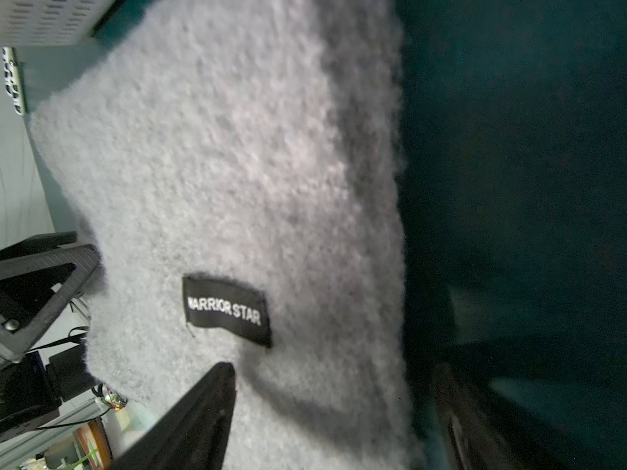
[request] How far does pixel (549, 111) lie from the point of view of this shot in cm?
[reply] 6.0cm
[request] Work out how far pixel (37, 33) is from the camera's viewpoint. Give it in cm.
[reply] 18.5cm
[request] What depth does the camera see pixel (501, 141) at in cm?
[reply] 6.7cm
[request] What is the depth value of pixel (611, 364) in cm?
[reply] 6.2cm
